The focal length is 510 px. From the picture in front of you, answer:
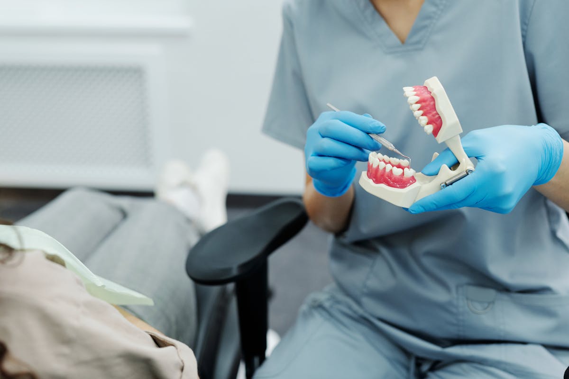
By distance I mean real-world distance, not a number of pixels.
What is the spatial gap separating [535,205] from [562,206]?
4 centimetres

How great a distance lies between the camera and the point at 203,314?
0.92 meters

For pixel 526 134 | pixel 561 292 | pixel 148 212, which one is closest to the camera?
pixel 526 134

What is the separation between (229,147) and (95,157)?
1.74 ft

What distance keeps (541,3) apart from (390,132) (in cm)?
25

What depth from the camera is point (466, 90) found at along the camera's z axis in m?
0.69

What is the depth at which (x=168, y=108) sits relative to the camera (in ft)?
6.08

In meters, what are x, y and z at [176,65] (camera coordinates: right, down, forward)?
(-0.39, -0.45, 1.82)

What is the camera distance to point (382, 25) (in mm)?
747

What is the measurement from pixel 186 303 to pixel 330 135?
0.39 metres

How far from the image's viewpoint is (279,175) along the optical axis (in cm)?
197

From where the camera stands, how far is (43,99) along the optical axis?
6.20ft

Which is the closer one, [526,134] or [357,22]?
[526,134]

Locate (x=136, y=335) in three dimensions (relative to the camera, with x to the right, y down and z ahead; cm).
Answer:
(-15, 15, 52)

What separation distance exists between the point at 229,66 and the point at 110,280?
47.0 inches

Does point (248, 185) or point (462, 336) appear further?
point (248, 185)

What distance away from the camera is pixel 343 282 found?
0.83 meters

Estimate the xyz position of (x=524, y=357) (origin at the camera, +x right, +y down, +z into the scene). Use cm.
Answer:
(32, 22, 66)

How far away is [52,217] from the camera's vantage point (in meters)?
0.96

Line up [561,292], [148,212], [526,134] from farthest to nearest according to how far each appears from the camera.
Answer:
[148,212] → [561,292] → [526,134]

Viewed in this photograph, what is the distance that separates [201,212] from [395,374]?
30.6 inches

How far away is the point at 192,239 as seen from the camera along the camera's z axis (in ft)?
3.64

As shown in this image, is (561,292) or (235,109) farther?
(235,109)
